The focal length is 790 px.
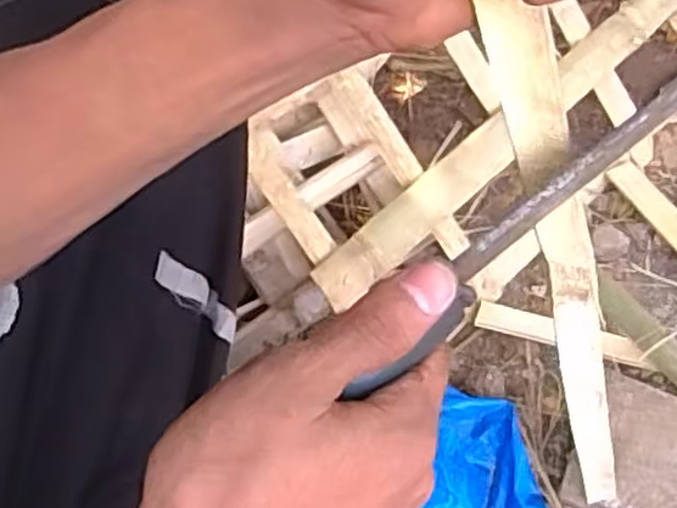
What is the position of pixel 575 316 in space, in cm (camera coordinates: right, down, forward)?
(11.2, 2.9, 36.4)

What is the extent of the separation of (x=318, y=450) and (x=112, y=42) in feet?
0.470

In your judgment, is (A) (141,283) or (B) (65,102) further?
(A) (141,283)

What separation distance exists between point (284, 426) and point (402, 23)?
12.4 centimetres

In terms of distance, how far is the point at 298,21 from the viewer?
24.2 centimetres

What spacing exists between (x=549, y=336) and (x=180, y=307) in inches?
13.80

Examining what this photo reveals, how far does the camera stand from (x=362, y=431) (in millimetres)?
251

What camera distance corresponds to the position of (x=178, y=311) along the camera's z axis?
434 mm

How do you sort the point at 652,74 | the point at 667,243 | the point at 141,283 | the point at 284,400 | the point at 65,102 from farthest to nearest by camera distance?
the point at 652,74 → the point at 667,243 → the point at 141,283 → the point at 65,102 → the point at 284,400

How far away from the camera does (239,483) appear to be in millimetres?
239

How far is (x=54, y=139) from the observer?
10.84 inches

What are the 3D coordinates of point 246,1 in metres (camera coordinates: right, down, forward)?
(-0.027, -0.075, 0.243)

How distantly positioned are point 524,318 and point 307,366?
0.462 metres

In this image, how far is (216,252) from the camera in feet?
1.472

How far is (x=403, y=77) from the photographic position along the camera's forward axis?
85.4 centimetres

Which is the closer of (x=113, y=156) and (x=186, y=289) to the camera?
(x=113, y=156)

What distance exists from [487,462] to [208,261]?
29.4cm

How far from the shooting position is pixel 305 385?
0.791 feet

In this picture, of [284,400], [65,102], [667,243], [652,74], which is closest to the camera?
[284,400]

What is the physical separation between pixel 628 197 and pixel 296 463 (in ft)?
1.886

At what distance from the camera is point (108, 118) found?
0.270 metres

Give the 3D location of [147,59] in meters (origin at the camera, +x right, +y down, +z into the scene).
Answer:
(-0.059, -0.061, 0.260)

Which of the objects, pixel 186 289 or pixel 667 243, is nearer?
pixel 186 289
